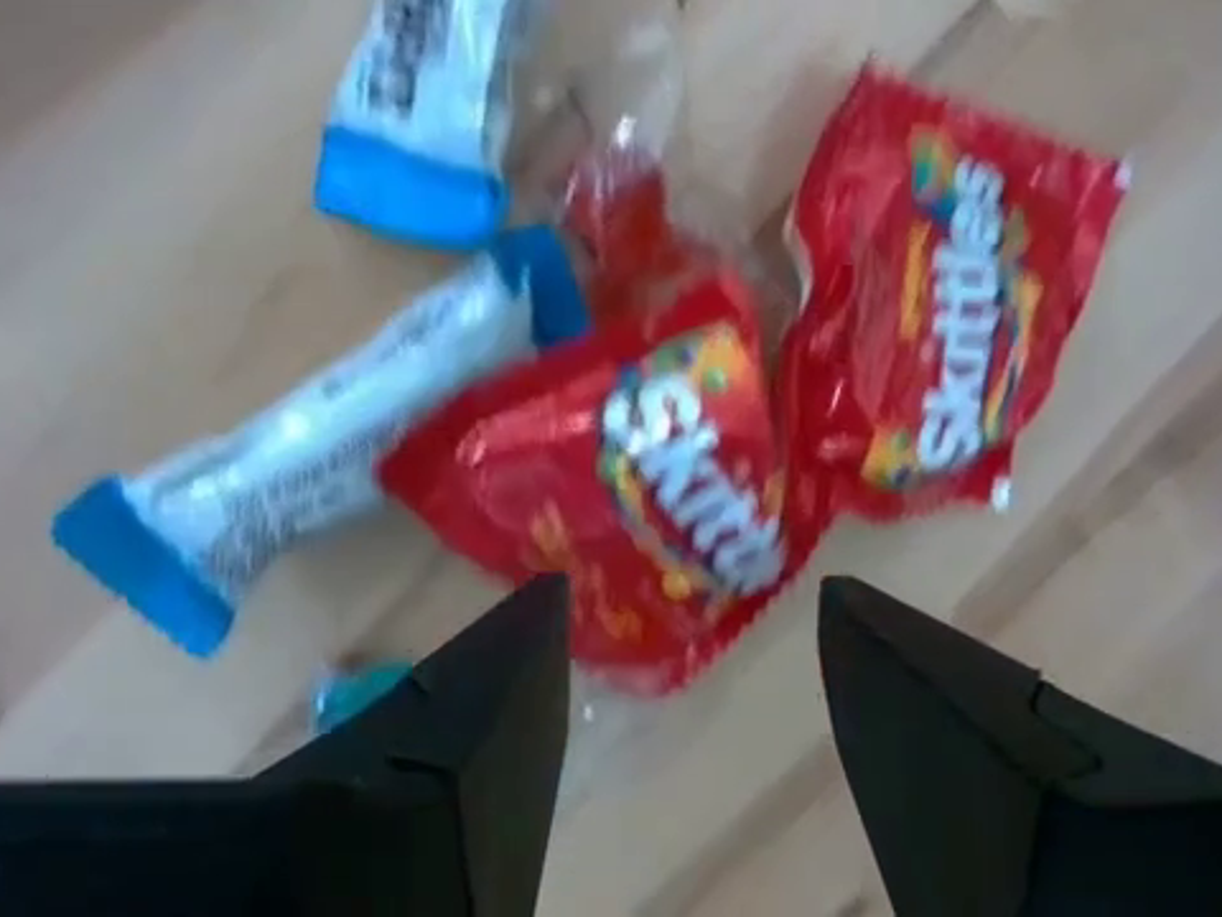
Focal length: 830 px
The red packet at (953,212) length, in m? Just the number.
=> 0.077
